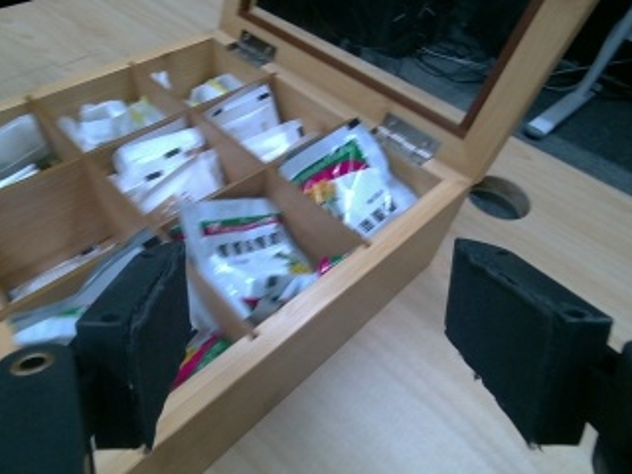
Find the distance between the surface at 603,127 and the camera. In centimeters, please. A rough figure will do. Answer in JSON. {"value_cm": 166}
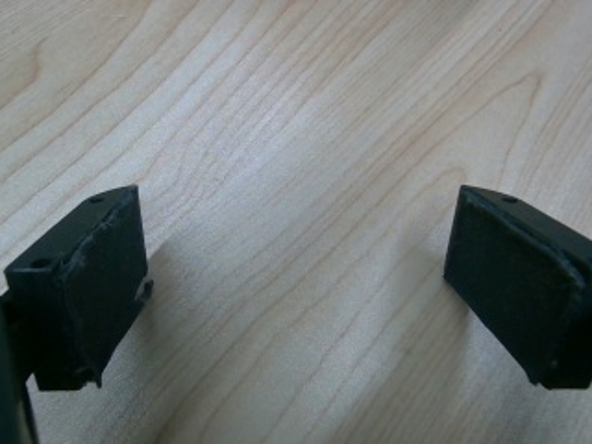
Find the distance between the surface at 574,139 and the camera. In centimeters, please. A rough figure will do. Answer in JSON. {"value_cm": 13}
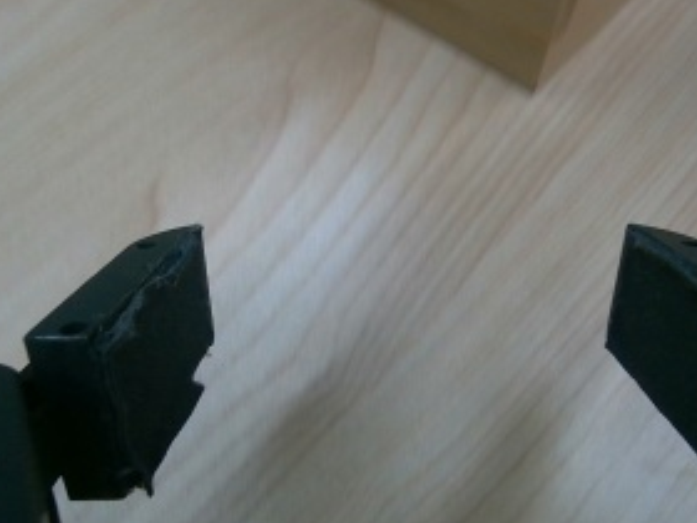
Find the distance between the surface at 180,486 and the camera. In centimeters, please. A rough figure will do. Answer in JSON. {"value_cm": 12}
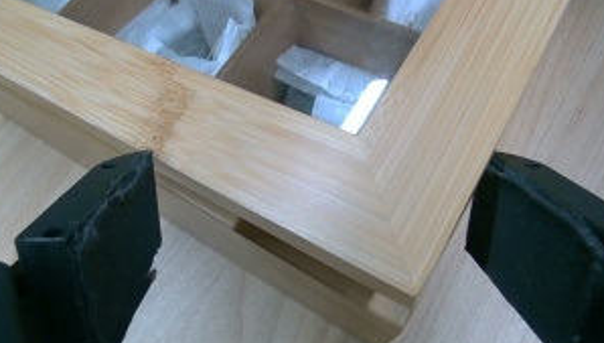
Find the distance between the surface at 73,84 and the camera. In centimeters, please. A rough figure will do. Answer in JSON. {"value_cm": 12}
